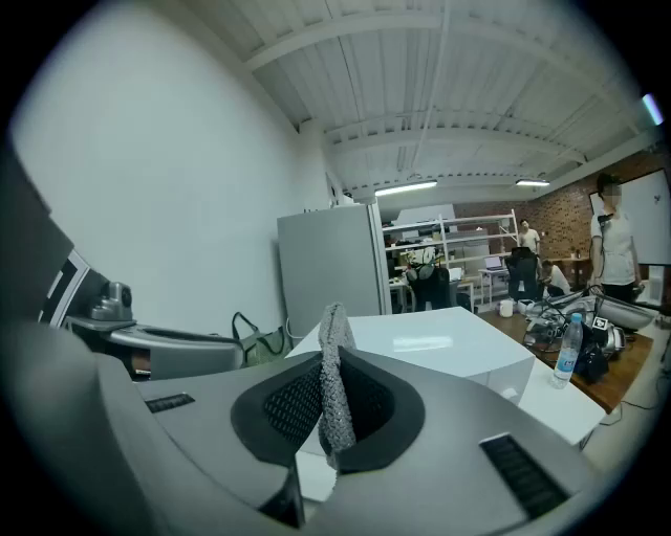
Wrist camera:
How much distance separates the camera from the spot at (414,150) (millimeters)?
I'd say 2333mm.
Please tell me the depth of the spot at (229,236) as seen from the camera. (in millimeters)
Roughly 696mm from the viewpoint.
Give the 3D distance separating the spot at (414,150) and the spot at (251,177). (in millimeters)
Somewhere around 2914mm.
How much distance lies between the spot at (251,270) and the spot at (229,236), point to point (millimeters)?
220mm
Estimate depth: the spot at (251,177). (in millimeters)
The camera is 866mm from the spot at (251,177).
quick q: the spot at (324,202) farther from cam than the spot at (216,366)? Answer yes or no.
Yes
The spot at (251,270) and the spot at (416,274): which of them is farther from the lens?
The spot at (416,274) lies farther out.
